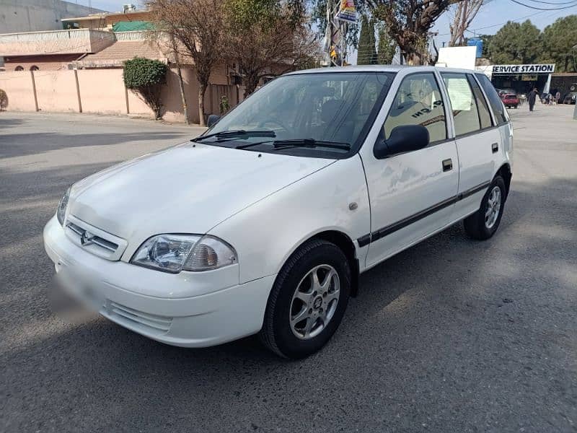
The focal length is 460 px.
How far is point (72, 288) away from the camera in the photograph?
9.02ft

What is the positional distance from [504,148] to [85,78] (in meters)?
26.3

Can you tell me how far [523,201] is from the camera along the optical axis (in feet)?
22.7

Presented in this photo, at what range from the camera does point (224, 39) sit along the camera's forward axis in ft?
63.8

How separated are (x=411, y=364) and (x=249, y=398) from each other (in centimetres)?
103

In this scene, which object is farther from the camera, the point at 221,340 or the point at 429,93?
the point at 429,93

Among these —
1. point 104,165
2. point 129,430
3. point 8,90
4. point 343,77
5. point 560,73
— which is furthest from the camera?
point 560,73

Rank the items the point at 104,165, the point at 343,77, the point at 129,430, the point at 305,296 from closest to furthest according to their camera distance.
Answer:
the point at 129,430 < the point at 305,296 < the point at 343,77 < the point at 104,165

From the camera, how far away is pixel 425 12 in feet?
55.6

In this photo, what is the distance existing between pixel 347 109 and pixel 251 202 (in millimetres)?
1330

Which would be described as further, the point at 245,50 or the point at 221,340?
the point at 245,50

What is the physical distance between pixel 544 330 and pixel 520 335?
221mm

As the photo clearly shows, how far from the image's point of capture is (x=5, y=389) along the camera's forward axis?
2576mm

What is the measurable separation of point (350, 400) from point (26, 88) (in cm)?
3204

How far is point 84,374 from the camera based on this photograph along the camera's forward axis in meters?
2.71

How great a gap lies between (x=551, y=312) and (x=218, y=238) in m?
2.72

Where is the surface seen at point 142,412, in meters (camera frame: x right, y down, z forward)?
(-0.77, 1.03, 2.42)

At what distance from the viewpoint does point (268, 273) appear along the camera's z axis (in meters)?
2.45

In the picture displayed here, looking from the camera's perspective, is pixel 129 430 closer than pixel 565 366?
Yes

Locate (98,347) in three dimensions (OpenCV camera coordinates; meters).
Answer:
(-1.23, 0.85, 2.97)

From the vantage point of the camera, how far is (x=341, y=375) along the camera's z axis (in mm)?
2740

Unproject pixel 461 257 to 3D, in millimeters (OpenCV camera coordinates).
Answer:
(1747, 410, 4629)

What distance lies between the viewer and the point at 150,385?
104 inches
